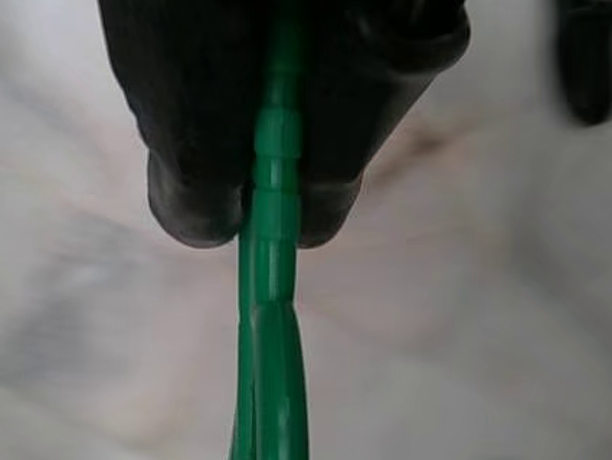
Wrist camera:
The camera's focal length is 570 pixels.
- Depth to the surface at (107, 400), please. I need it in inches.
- 26 in
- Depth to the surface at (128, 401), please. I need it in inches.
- 26 in
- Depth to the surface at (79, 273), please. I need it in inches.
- 25 in
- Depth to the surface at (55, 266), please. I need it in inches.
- 25 in
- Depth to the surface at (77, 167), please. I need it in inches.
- 24 in
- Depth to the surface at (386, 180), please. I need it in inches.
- 24 in
